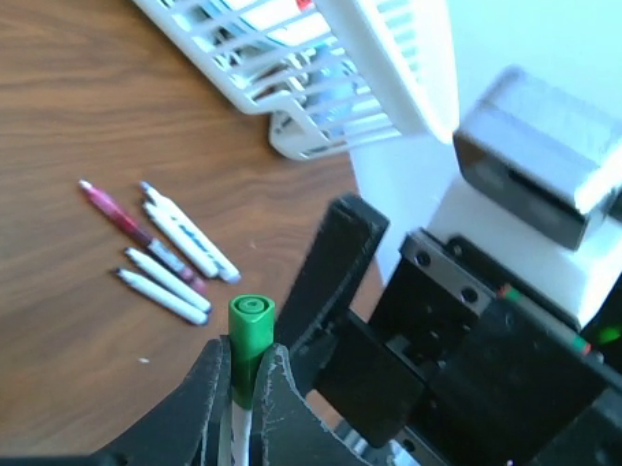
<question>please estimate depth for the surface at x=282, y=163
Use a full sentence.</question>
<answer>The z-distance from the camera to the surface at x=282, y=163 is 54.6 centimeters.</answer>
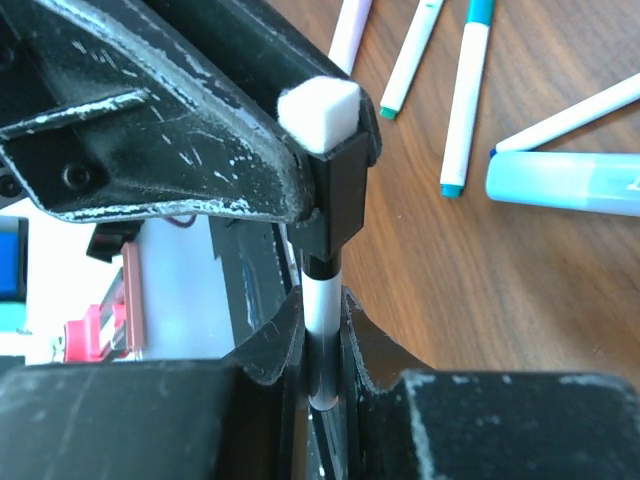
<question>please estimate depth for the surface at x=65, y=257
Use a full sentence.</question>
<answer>The z-distance from the camera to the surface at x=65, y=257 is 102.5 centimeters.</answer>
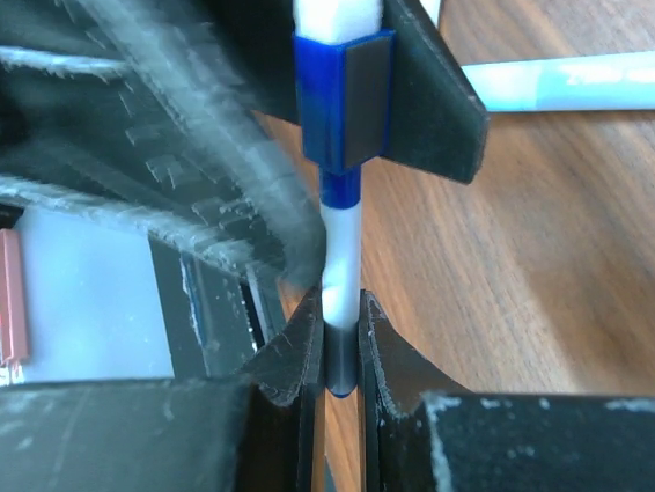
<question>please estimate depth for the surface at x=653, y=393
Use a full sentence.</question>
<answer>The z-distance from the camera to the surface at x=653, y=393 is 18.4 centimeters.</answer>
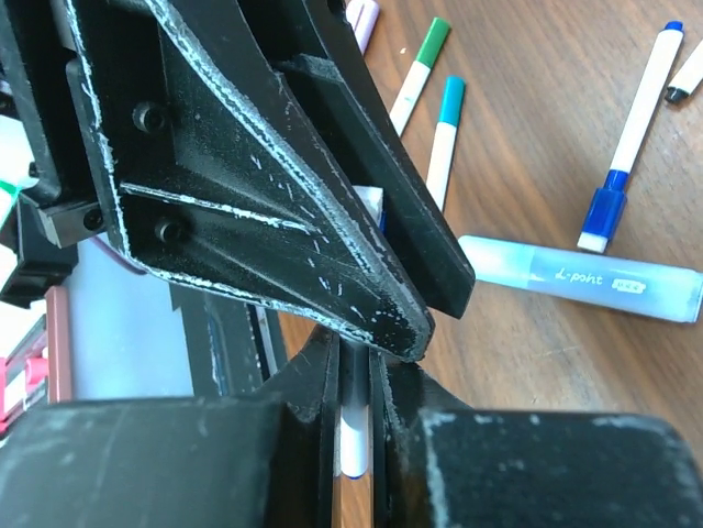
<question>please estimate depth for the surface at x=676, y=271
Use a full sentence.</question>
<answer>The z-distance from the camera to the surface at x=676, y=271 is 18.8 centimeters.</answer>
